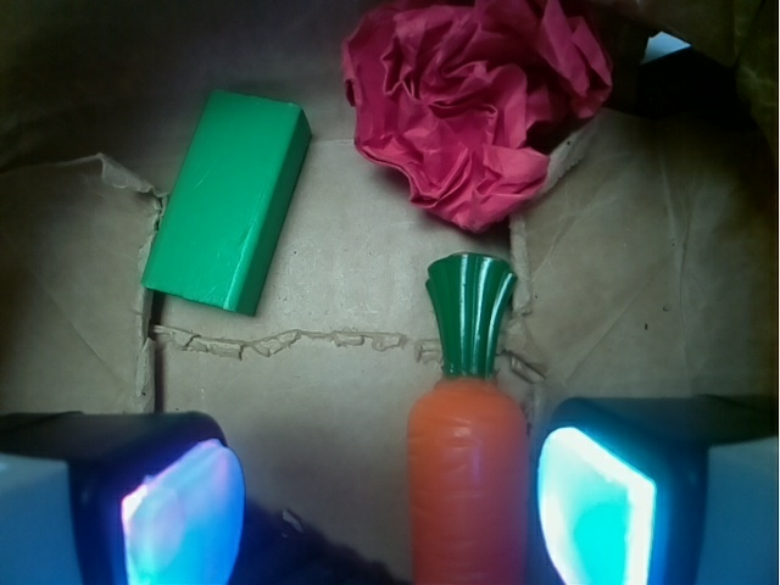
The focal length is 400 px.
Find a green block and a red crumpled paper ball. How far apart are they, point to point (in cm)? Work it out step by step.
Green block: at (229, 201), depth ~ 10.8 cm
Red crumpled paper ball: at (480, 99), depth ~ 9.2 cm
Difference in the image plane ~ 6.7 cm
Depth difference = 10.8 - 9.2 = 1.6 cm
Distance = sqrt(difference in the image plane**2 + depth difference**2) = sqrt(6.7**2 + 1.6**2) = 6.9 cm
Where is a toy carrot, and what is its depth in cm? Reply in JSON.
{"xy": [466, 471], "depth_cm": 8.5}
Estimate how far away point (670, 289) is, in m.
0.11
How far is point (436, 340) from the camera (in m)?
0.11
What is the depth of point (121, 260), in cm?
12.1
